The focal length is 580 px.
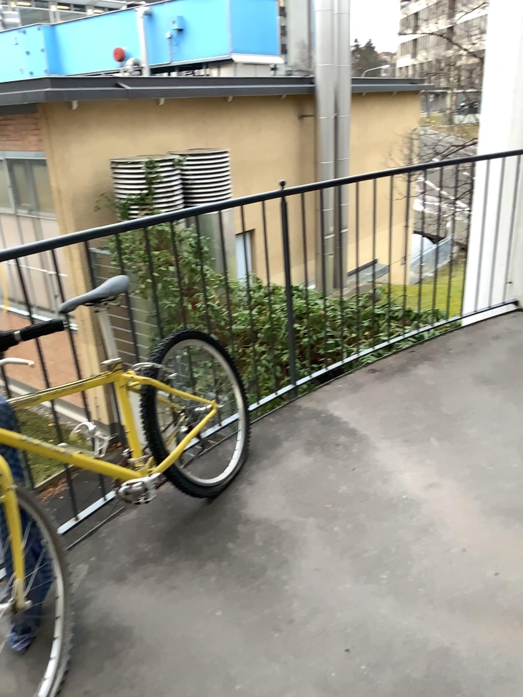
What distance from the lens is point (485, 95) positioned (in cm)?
407

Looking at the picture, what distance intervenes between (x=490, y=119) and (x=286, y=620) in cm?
375

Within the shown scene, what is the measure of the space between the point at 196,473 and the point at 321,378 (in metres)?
0.99

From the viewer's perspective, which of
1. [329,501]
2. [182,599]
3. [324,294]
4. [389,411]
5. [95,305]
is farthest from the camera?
[324,294]

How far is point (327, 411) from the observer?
2.75 metres

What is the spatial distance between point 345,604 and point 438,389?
1.47 meters

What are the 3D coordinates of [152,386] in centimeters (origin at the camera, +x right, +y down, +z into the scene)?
(-38, 16, 204)

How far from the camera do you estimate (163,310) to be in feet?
7.34

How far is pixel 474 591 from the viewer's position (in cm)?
171

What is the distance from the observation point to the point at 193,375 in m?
2.31

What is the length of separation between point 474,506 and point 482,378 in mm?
1073

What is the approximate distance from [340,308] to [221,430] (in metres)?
1.04

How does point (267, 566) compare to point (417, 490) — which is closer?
point (267, 566)

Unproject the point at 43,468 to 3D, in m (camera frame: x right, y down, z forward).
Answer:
(-0.61, 0.36, 1.62)

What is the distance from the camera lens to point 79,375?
1903 mm

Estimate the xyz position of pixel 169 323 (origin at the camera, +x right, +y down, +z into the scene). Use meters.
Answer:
(-0.36, -0.07, 2.26)

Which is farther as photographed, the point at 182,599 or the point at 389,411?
the point at 389,411

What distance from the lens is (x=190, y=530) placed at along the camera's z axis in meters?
2.01

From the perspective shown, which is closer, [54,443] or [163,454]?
[54,443]

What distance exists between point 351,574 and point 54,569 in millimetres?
875

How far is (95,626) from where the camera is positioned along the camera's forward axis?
64.6 inches

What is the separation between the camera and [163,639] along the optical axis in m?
1.60

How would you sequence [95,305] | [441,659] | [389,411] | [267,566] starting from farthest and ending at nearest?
[389,411]
[95,305]
[267,566]
[441,659]
